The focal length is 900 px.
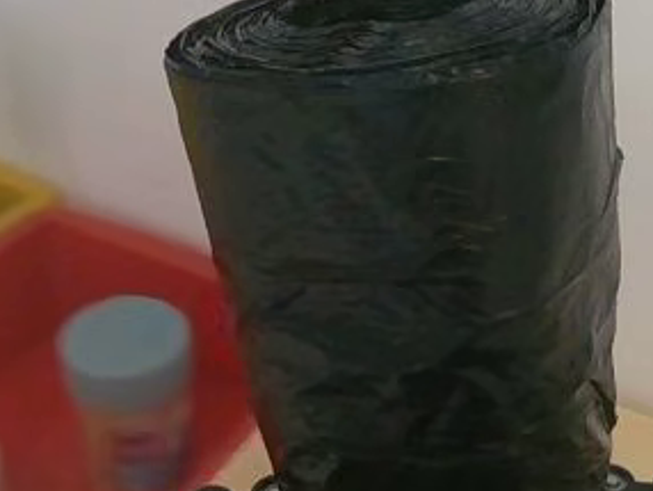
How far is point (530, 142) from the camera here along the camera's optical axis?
8.6 cm

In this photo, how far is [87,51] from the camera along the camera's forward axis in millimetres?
424

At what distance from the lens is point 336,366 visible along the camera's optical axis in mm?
102

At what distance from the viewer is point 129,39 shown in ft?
1.342

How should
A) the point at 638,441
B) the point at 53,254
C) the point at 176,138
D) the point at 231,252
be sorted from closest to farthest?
the point at 231,252 → the point at 638,441 → the point at 176,138 → the point at 53,254

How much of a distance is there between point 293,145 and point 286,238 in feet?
0.038

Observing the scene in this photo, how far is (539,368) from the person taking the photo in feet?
0.332

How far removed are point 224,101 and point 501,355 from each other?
0.133 ft

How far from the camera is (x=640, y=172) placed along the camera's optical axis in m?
0.312

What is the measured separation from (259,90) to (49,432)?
37.0cm

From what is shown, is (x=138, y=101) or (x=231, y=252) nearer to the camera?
(x=231, y=252)

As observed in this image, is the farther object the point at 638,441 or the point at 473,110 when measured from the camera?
the point at 638,441

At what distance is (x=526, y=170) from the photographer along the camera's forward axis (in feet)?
0.285

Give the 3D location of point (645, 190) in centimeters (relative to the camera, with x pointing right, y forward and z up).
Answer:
(11.4, 31.4, 2.0)

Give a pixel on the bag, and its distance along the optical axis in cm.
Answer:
(409, 275), 9.2 cm

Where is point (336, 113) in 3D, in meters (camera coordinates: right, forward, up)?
(0.001, 0.083, 0.012)

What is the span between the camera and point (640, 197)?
12.45 inches

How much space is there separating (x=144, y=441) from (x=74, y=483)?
57mm
